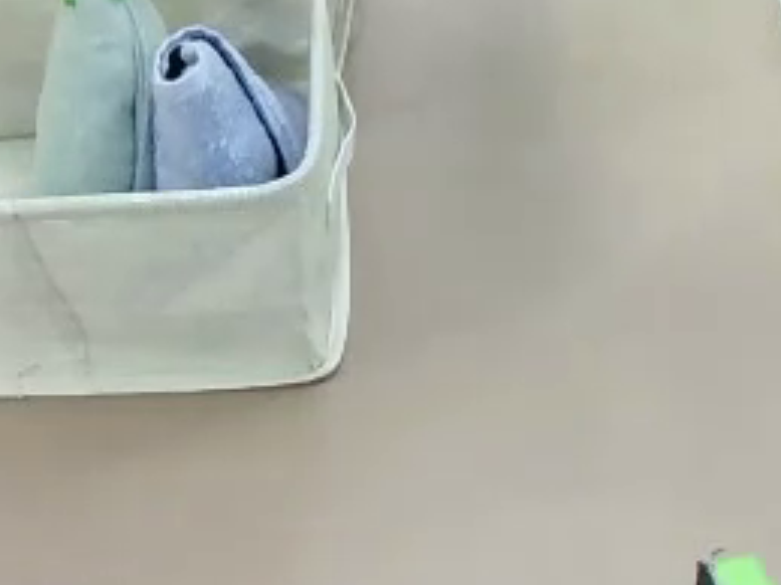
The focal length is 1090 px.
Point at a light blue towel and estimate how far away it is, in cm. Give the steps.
Pixel: (227, 128)
Edges: (229, 46), (229, 185)
Apparent size = 185 - 46 = 139 px
Physical size ≈ 6.4 cm
Depth = focal length · physical size / apparent size = 1090 · 6.4 / 139 = 50.2 cm
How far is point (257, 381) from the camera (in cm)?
57.5
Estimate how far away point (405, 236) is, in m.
0.640
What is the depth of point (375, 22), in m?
0.775
